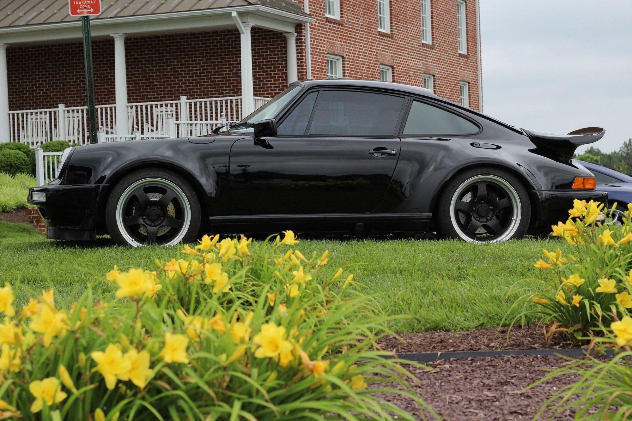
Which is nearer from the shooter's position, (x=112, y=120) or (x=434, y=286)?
(x=434, y=286)

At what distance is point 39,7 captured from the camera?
18219mm

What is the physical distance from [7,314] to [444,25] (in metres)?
25.6

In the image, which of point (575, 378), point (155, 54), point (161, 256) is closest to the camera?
point (575, 378)

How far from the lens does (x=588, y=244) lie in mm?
3270

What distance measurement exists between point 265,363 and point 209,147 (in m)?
4.46

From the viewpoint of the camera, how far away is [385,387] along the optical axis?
251 cm

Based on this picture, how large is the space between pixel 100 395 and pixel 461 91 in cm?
2657

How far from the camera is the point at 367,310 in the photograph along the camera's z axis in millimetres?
3309

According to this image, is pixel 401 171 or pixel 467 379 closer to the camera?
pixel 467 379

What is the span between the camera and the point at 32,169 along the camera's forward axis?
14.9 meters

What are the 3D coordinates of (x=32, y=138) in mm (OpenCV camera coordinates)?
(-7007, -1770, 17047)

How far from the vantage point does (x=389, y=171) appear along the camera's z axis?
20.1 ft

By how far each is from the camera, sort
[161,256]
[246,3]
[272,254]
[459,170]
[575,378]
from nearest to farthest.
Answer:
1. [575,378]
2. [272,254]
3. [161,256]
4. [459,170]
5. [246,3]

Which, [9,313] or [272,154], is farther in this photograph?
[272,154]

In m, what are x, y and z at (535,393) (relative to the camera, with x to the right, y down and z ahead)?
(0.77, 0.64, 2.43)

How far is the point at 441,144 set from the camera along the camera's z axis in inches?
248

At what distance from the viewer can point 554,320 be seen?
123 inches

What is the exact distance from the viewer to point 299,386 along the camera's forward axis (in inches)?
68.1

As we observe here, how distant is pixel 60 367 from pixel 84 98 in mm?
19172

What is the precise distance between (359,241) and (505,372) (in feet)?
11.6

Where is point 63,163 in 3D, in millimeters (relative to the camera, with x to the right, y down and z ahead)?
(-2266, -426, 6211)

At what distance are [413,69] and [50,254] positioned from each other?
19.0 m
